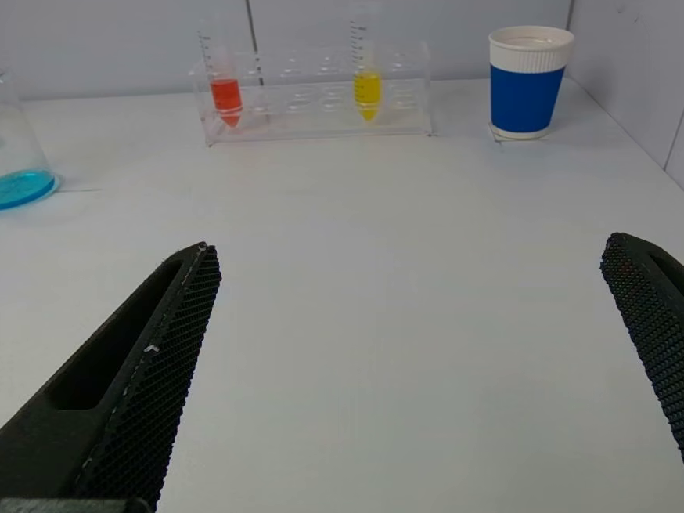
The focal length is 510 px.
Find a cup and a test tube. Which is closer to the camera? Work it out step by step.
Cup: pixel (529, 48), depth ≈ 44.2 cm
Test tube: pixel (220, 66), depth ≈ 51.6 cm
Compare the depths: 44.2 < 51.6
Closer to the camera: cup
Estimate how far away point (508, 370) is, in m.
0.276
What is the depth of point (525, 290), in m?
0.327
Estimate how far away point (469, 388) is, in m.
0.268
